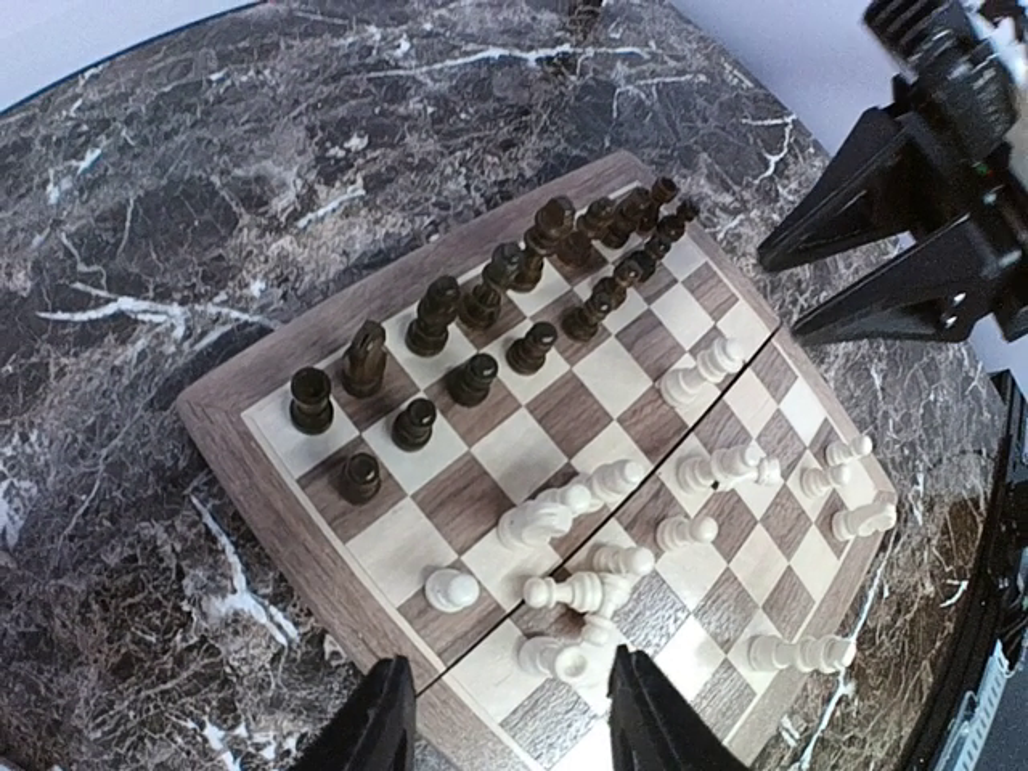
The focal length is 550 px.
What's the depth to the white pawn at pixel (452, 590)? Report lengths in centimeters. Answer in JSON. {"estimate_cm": 18.1}
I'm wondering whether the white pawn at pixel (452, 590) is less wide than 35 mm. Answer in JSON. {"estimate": true}
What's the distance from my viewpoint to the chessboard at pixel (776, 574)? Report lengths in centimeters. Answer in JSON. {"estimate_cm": 23.9}
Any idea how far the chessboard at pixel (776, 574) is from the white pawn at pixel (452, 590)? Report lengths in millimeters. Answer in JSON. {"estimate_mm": 165}
